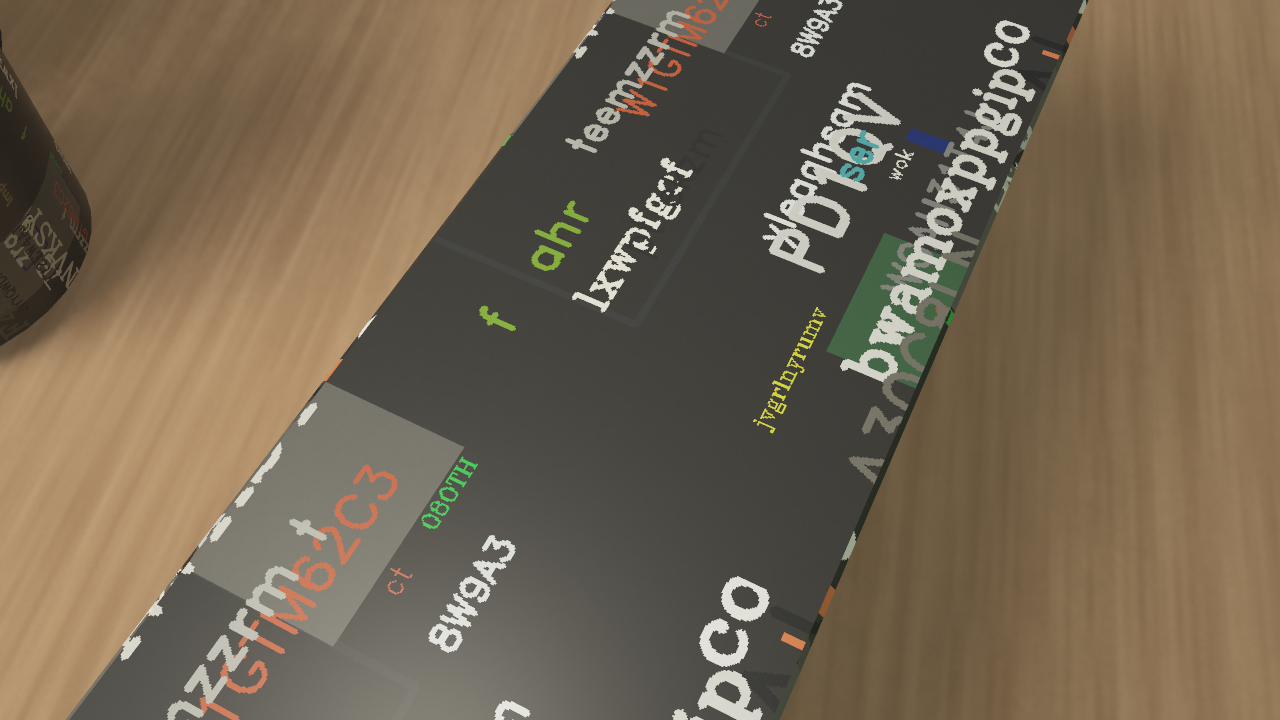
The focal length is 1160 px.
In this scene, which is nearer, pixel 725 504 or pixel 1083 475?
pixel 725 504

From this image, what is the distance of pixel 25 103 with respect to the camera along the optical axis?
22.6 centimetres

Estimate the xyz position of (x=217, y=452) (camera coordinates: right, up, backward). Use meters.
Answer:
(-0.085, -0.019, -0.231)

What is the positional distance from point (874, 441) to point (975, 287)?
11.5cm

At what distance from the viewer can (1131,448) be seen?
0.24 metres

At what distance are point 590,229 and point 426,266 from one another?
2.5cm

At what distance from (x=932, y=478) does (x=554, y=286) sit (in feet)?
0.34

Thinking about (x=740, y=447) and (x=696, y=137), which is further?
(x=696, y=137)

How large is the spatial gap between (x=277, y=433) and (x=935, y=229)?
5.38 inches

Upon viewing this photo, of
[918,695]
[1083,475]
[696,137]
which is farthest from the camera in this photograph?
[1083,475]

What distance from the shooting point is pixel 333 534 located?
146mm

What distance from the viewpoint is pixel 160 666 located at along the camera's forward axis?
136 millimetres

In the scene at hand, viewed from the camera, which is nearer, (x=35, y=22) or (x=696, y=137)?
(x=696, y=137)

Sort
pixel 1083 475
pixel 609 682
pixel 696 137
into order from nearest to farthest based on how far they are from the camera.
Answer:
pixel 609 682, pixel 696 137, pixel 1083 475

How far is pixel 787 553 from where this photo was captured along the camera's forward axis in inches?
5.73

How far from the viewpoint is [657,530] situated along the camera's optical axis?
0.15 m

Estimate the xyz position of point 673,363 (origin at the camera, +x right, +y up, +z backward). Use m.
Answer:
(0.005, 0.000, -0.160)

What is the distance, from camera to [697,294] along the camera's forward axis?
0.17 meters

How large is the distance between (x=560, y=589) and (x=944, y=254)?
0.250 feet

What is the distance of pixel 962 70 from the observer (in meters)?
0.19

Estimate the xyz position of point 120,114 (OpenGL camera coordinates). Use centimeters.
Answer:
(-12.5, 5.9, -27.9)

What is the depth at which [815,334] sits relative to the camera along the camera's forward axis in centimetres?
16.3

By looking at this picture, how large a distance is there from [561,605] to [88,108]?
207mm
